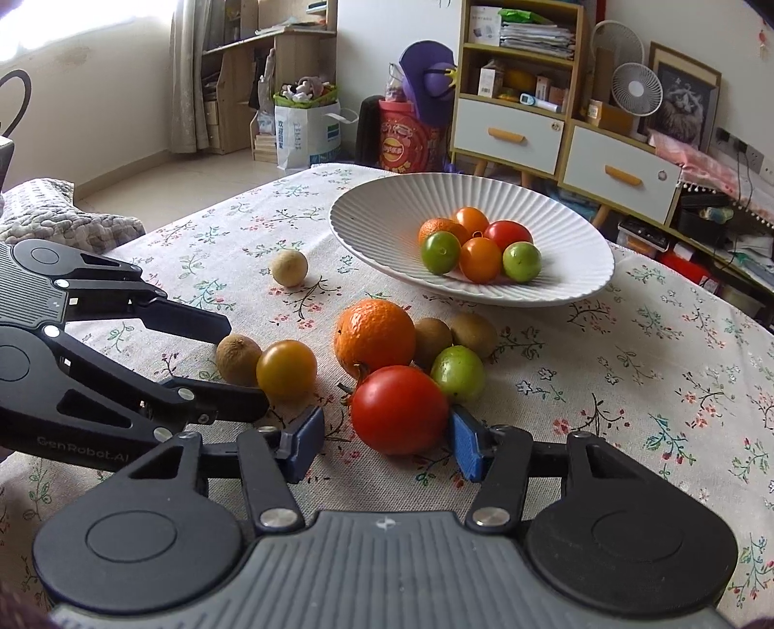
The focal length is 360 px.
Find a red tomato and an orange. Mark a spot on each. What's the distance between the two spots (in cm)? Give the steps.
Red tomato: pixel (399, 411), depth ~ 13.6 cm
Orange: pixel (375, 335), depth ~ 16.0 cm
Gap in the image plane ~ 3.1 cm
Depth gap = 16.0 - 13.6 = 2.4 cm
Straight-line distance = sqrt(gap in the image plane**2 + depth gap**2) = sqrt(3.1**2 + 2.4**2) = 3.9 cm
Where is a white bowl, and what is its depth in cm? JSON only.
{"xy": [377, 219], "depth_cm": 27.2}
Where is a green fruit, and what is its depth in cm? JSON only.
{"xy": [458, 372], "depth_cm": 16.1}
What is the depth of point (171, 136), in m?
1.77
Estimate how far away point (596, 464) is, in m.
0.07
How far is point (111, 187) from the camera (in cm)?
156.0
